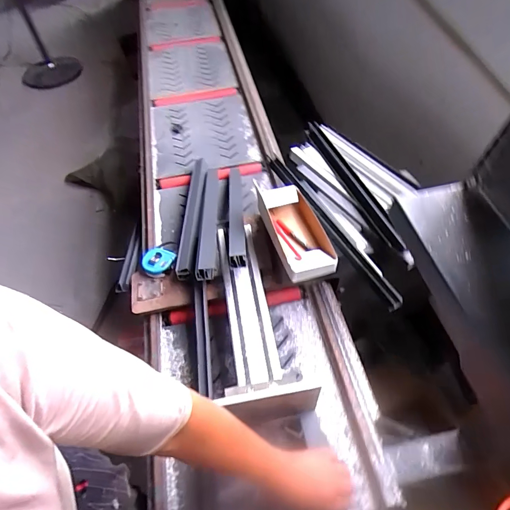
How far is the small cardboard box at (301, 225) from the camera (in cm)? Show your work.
Opposite edges: (257, 183), (302, 283)
Physical size ≈ 23.2 cm
Apparent size = √((302 − 257)² + (283 − 183)²) = 110 px
Focal length ≈ 370 px
Depth = focal length × physical size / apparent size = 370 × 23.2 / 110 = 78.0 cm
